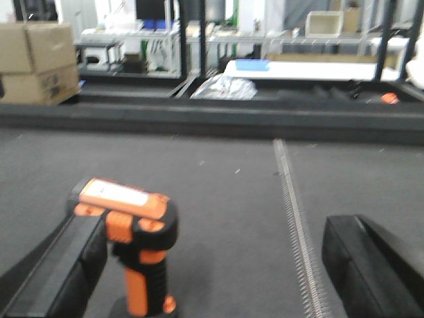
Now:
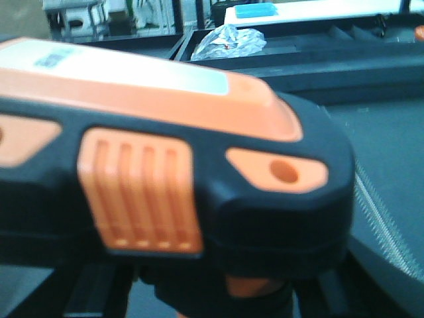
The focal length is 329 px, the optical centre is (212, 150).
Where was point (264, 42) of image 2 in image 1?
[254, 91]
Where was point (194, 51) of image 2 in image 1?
[194, 92]
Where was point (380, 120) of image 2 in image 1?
[321, 153]
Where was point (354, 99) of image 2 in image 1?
[306, 137]
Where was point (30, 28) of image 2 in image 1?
[62, 58]
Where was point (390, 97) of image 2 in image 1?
[333, 138]
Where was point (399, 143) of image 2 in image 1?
[328, 168]
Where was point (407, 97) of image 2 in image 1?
[346, 140]
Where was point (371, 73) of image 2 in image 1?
[319, 118]
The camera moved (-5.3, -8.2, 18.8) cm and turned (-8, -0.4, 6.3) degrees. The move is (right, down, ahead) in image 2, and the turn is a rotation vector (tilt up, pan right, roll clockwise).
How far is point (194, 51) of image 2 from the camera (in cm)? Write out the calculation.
In image 1: (194, 92)
Lens distortion: small
Corrected for the turn = (194, 92) rotated by (8, 0.4, -6.3) degrees = (187, 46)
Parallax in x = 187 - 194 = -7 px, too small to triangulate
Depth ≈ 146.5 cm
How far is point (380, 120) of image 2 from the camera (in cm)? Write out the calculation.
In image 1: (321, 153)
Lens distortion: small
Corrected for the turn = (321, 153) rotated by (8, 0.4, -6.3) degrees = (322, 95)
Parallax in x = 322 - 380 = -58 px
Pixels from centre = 322 - 212 = 110 px
Depth = (focal length * move right - pixels from centre * move ahead) / parallax = (329 * (-5.3) - 110 * 18.8) / (-58) = (-1743.7 - 2068) / (-58) = -3811.7 / (-58) = 65.7 cm
